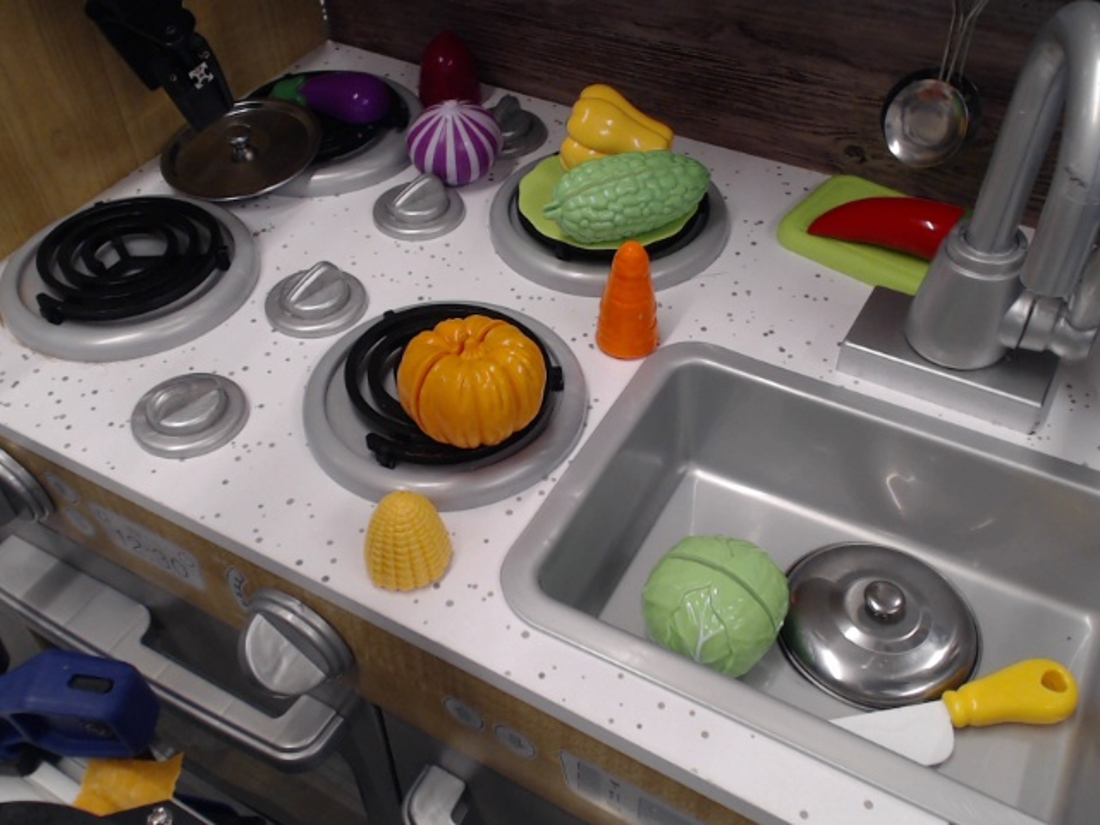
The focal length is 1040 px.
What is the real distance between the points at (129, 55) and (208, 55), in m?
0.073
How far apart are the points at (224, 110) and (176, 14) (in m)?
0.061
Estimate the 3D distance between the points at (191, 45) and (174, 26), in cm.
1.1
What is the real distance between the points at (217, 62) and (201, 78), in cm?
1.7
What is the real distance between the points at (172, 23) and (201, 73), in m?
0.025
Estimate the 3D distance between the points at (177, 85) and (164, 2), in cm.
3.9
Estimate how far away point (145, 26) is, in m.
0.505
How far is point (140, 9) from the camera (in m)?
0.511
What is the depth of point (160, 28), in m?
0.503
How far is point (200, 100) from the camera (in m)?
0.544
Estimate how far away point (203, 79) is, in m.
0.517
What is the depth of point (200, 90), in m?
0.540
